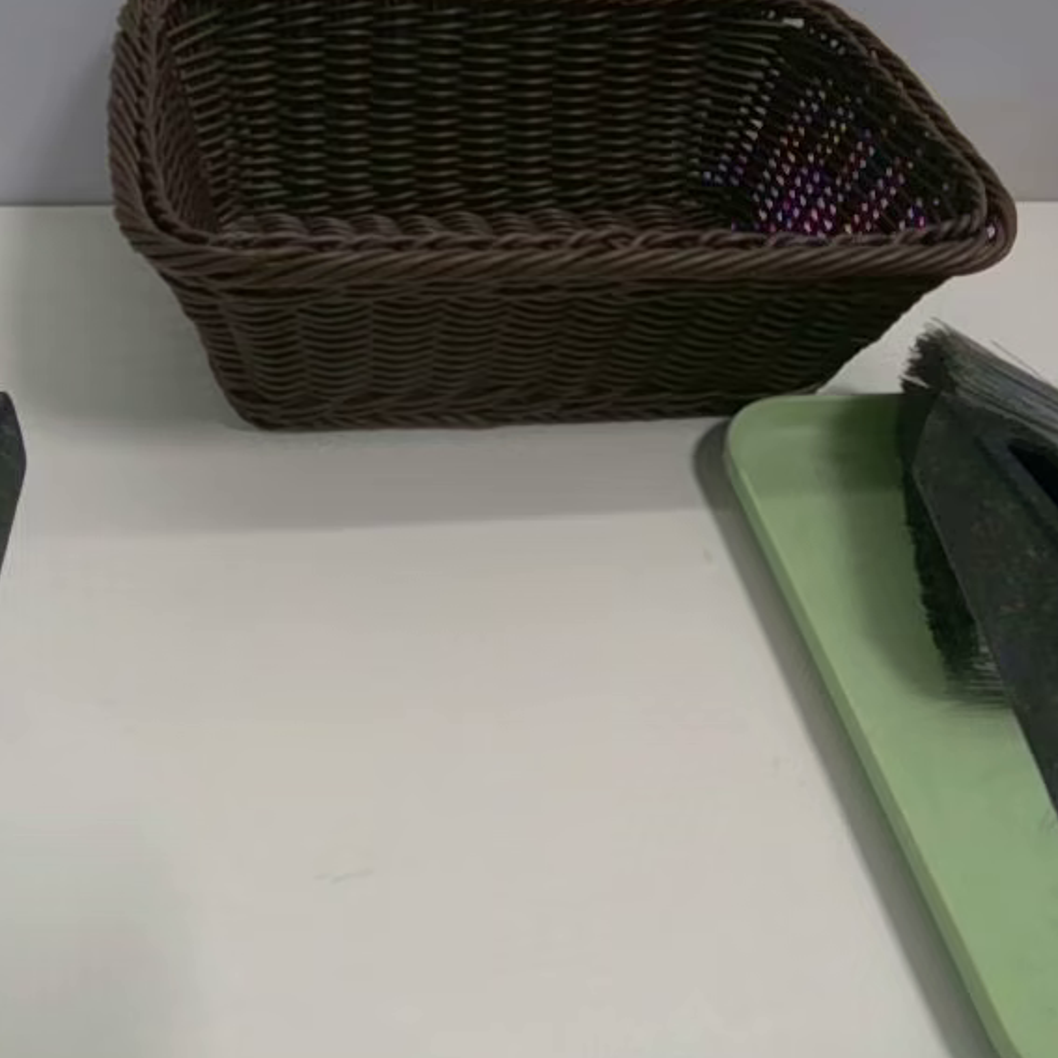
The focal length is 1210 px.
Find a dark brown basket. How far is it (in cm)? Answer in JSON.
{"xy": [517, 196], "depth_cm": 54.4}
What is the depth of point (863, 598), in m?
0.392
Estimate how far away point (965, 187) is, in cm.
40.9
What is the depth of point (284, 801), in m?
0.332
